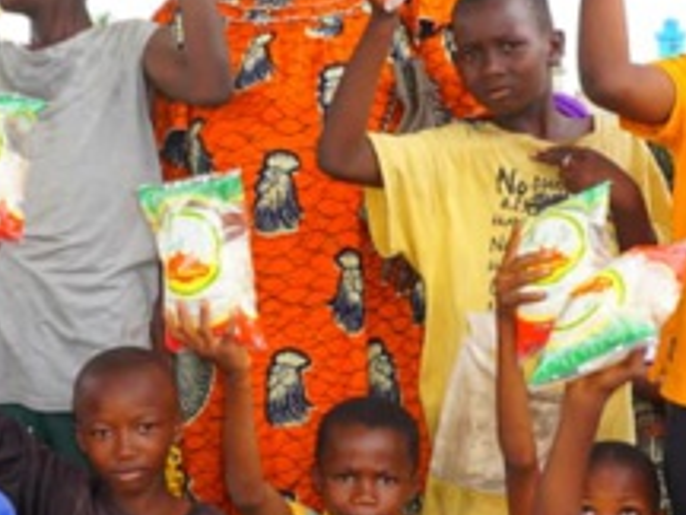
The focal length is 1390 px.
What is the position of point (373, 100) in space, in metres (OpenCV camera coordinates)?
(0.06, -0.30, 2.68)

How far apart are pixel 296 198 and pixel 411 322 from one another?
362 millimetres

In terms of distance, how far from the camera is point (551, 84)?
2.80m

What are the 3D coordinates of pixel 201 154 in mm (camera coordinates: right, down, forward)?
(-291, -212, 2866)

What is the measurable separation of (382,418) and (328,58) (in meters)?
0.77

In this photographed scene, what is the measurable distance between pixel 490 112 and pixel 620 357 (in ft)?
2.73

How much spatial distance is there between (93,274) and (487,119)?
0.84 meters

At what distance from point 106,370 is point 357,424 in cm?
46

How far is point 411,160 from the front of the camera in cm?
264

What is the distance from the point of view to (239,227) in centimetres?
243

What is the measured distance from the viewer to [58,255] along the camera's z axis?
107 inches

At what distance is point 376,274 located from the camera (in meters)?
2.86

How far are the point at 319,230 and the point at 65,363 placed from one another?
0.57 metres

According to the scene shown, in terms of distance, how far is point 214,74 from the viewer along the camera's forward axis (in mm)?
2663

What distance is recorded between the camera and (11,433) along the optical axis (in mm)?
2526

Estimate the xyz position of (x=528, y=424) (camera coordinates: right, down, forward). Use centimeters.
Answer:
(31, 28, 232)

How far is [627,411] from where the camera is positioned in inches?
109

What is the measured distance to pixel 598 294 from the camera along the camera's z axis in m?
2.08
